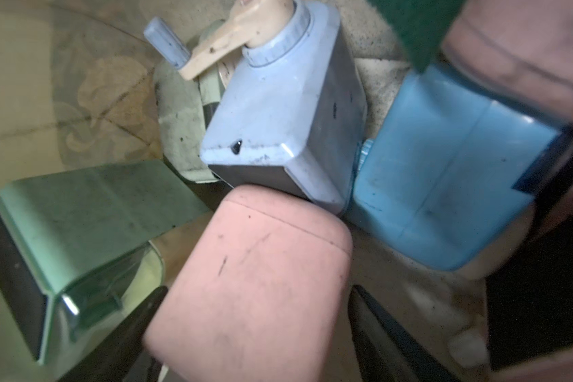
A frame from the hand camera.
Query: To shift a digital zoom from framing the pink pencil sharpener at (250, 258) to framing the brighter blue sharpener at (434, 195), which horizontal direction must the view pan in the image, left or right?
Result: Right
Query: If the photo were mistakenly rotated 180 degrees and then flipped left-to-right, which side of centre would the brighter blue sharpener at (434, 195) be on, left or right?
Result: Right
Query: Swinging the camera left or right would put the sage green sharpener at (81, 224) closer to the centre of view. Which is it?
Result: Left
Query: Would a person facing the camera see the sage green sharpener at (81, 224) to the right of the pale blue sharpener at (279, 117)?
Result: Yes
